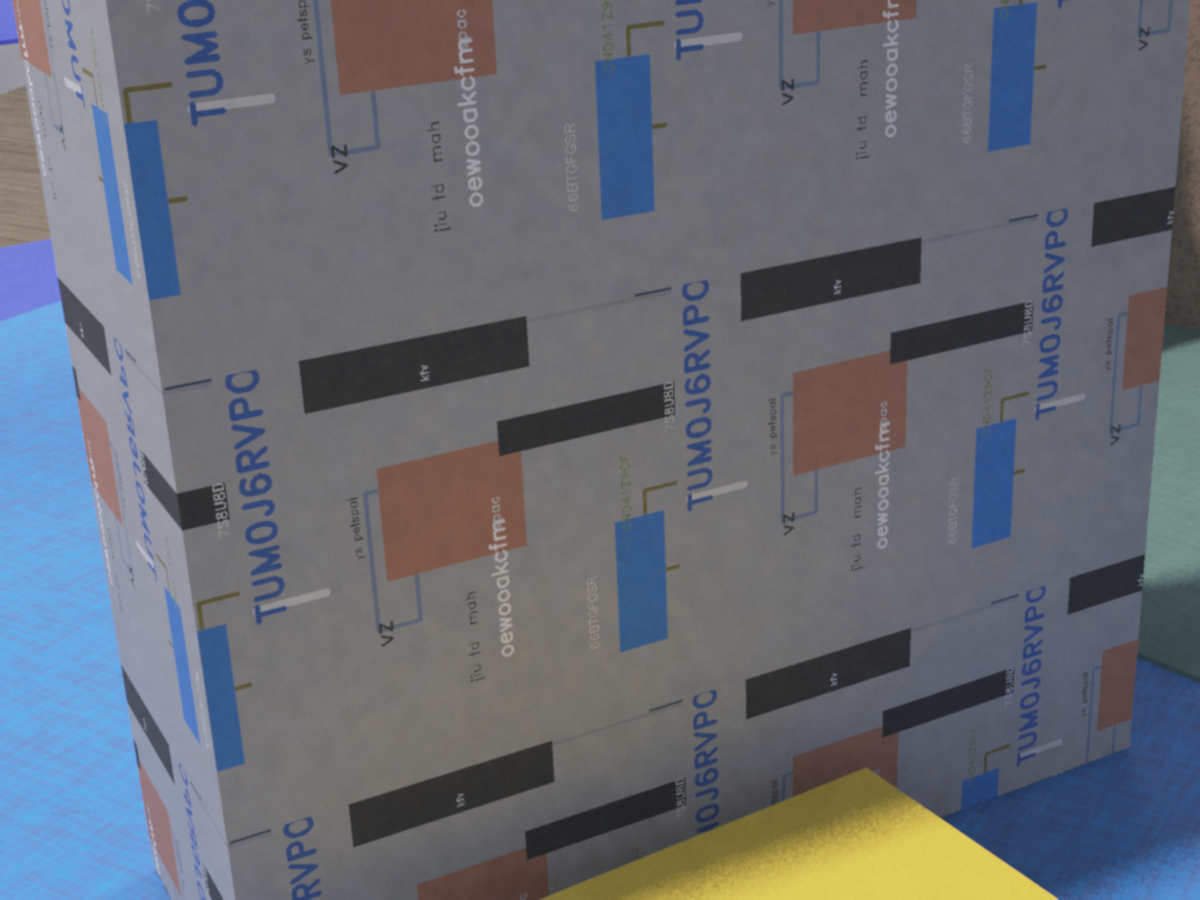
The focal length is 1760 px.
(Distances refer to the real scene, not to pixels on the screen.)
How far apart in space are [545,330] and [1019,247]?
0.084m

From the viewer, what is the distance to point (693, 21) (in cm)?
23.9

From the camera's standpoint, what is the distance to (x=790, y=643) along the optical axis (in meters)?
0.283

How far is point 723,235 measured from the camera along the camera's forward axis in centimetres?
25.2

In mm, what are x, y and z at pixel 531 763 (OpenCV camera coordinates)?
(-10, 47, 266)

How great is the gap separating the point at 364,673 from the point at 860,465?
85 mm

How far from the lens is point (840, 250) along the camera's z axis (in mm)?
263

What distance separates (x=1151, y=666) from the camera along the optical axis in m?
0.361

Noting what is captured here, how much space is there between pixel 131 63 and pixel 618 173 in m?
0.068

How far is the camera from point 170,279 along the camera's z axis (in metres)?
0.216

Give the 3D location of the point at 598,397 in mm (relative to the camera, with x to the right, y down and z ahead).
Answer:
(0, -7, 251)

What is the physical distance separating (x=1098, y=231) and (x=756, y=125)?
0.071 m

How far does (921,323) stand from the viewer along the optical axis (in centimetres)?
27.5

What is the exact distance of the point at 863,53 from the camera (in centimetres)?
25.4

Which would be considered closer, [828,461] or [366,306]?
[366,306]

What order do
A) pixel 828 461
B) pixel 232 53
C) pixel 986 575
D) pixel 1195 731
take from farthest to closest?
pixel 1195 731 → pixel 986 575 → pixel 828 461 → pixel 232 53

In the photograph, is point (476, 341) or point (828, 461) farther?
point (828, 461)

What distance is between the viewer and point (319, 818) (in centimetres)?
25.1

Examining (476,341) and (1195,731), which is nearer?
(476,341)

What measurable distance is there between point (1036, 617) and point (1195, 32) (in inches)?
11.12

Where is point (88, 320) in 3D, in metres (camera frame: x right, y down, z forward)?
(-0.074, -0.019, 0.254)

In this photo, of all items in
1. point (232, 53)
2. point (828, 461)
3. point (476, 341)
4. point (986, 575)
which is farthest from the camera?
point (986, 575)

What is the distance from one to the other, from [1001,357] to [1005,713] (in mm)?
68
